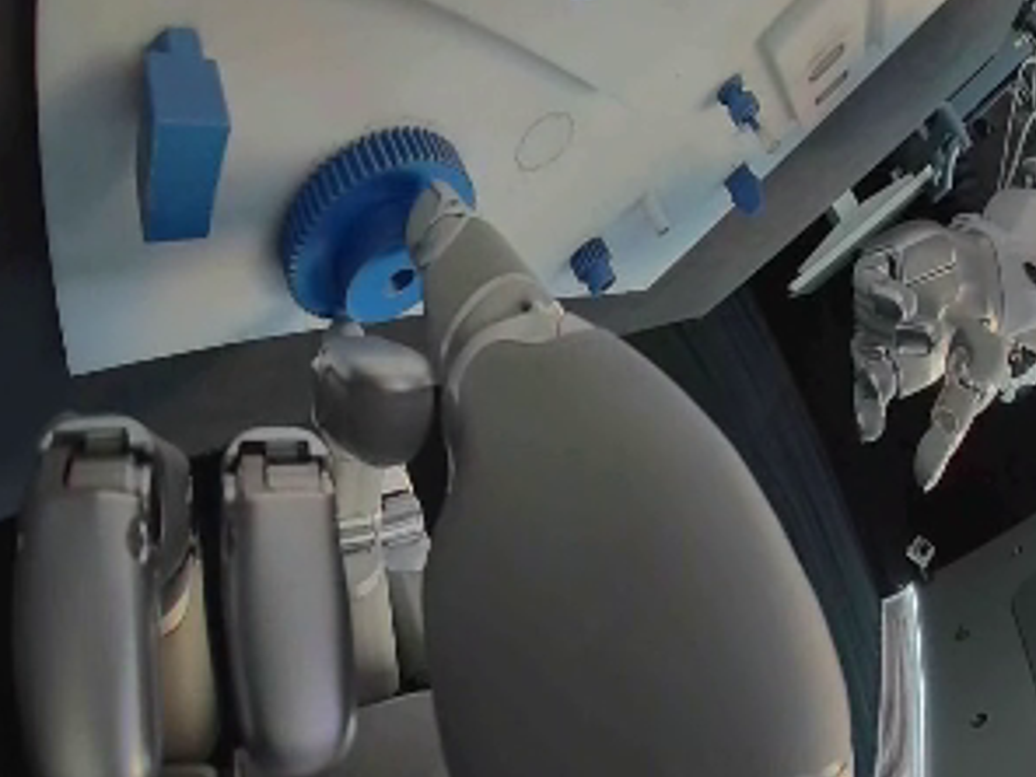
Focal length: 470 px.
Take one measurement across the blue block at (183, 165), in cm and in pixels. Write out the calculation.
Physical size ≈ 3.0 cm
Edge pixels: (183, 29), (183, 239)
Apparent size = 239 - 29 = 210 px
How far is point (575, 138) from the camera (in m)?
0.157
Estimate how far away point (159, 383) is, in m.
0.151
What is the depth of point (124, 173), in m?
0.079
